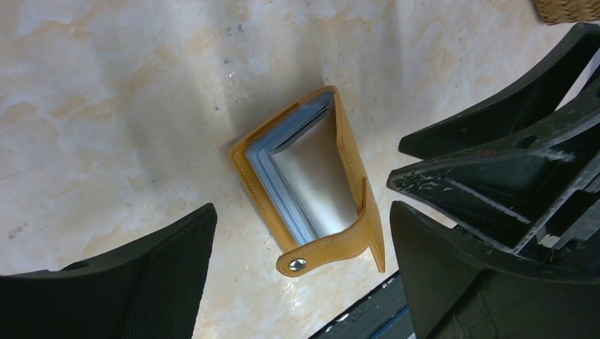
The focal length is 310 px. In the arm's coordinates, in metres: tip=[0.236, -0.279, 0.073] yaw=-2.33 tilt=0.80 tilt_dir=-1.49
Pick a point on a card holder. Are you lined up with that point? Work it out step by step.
Card holder: at (296, 160)
Going straight down, the gripper lands at: (262, 182)
Gap right in the picture ≈ 0.016 m
Gap up in the picture ≈ 0.014 m
Picture right, in the arm's axes = (cos(yaw), sin(yaw)) = (cos(-2.33), sin(-2.33)) = (-0.688, -0.725)
Picture up, in the arm's axes = (-sin(yaw), cos(yaw)) = (0.725, -0.688)
Move = gap right · picture right + gap up · picture up = 0.016 · (-0.688, -0.725) + 0.014 · (0.725, -0.688) = (-0.001, -0.021) m
New position = tip + move = (0.236, -0.279) + (-0.001, -0.021) = (0.235, -0.300) m
Distance to move = √((-0.001)² + (-0.021)²) = 0.021 m
Lined up (within 0.02 m)? 0.021 ≥ 0.02, so no
